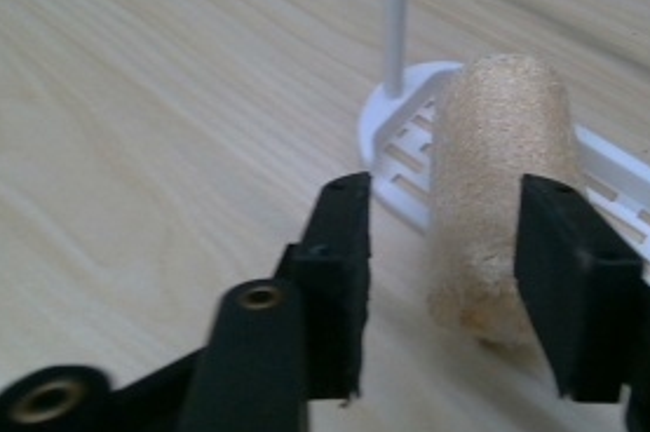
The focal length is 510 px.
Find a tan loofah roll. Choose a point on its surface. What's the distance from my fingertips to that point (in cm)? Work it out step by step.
Where the fingertips would meet: at (433, 205), depth ≈ 11.2 cm
Tan loofah roll: at (503, 135), depth ≈ 14.1 cm
Forward = object depth - fingertip depth = 14.1 - 11.2 = 2.9 cm
Right of the fingertips ≈ 2.1 cm
Down from the fingertips ≈ -1.8 cm
Straight-line distance = sqrt(forward^2 + right^2 + down^2) = sqrt(2.9^2 + 2.1^2 + (-1.8)^2) = 4.0 cm
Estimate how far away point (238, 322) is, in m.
0.064
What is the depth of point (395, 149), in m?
0.198
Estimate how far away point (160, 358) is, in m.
0.160
